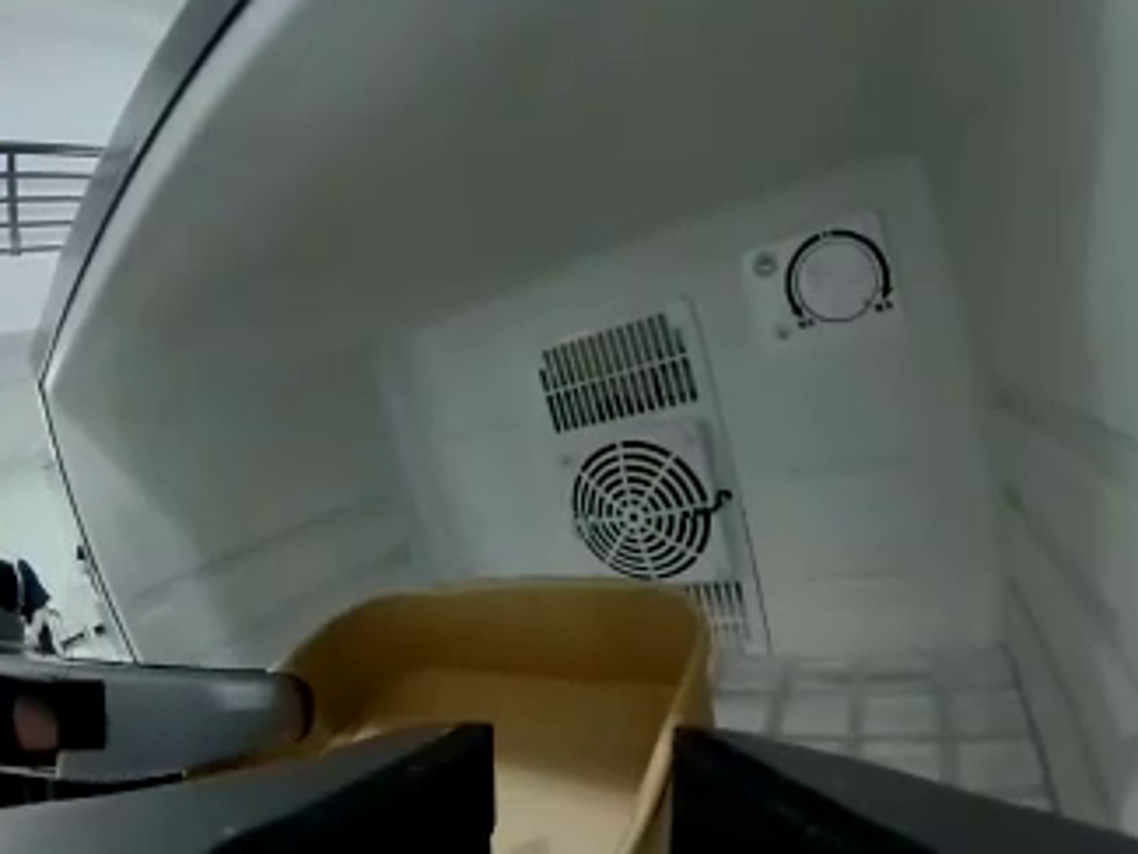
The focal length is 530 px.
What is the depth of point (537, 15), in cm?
7.9
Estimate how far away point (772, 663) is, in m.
0.261
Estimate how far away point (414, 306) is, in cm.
28.0
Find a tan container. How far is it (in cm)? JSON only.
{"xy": [625, 673], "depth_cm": 14.5}
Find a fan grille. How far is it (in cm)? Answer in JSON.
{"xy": [639, 505], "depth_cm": 27.6}
